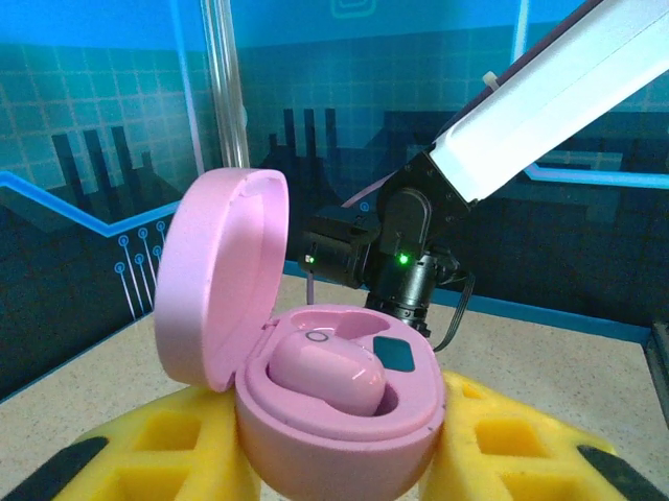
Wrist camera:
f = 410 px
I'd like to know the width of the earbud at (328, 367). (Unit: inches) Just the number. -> 0.4
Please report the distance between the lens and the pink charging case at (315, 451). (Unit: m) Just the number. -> 0.058
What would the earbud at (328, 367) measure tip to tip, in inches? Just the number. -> 0.8
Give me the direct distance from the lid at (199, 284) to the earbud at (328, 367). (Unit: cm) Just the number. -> 2.5
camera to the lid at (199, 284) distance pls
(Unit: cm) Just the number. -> 5.5
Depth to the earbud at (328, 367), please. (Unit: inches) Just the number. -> 2.6
